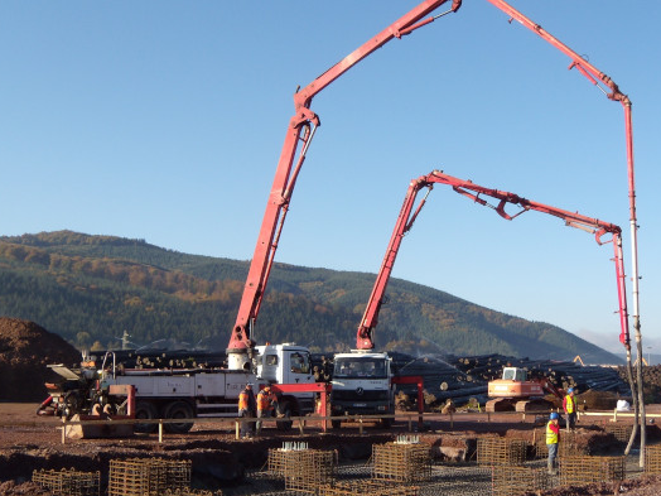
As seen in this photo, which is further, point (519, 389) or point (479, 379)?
point (479, 379)

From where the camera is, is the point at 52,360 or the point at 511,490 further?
the point at 52,360

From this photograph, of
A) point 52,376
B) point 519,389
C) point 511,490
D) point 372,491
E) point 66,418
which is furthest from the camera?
point 52,376

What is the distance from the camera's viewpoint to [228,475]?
58.1 feet

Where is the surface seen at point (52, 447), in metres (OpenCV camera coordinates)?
(-6.15, 4.44, 18.40)

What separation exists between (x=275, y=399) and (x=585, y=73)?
531 inches

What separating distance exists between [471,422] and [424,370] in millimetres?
13823

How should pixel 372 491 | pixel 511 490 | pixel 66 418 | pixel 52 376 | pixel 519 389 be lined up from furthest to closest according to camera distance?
pixel 52 376, pixel 519 389, pixel 66 418, pixel 511 490, pixel 372 491

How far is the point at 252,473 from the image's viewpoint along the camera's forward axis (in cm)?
1891

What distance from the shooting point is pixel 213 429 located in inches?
985

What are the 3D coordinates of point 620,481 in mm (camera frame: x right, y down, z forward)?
(5356, 4324, 14502)

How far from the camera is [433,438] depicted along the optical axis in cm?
2211

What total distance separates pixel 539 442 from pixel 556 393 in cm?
1410

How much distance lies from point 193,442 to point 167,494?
22.4ft

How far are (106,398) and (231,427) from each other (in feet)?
12.8

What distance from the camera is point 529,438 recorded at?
2390 cm

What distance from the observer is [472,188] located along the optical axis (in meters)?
30.0

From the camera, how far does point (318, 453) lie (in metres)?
16.2

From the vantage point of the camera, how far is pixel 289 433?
2320cm

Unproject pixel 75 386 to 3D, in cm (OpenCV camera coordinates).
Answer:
(-743, 406, 2419)

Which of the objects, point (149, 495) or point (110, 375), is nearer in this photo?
point (149, 495)

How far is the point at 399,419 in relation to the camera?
26832 millimetres

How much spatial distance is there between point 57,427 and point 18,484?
1057 cm
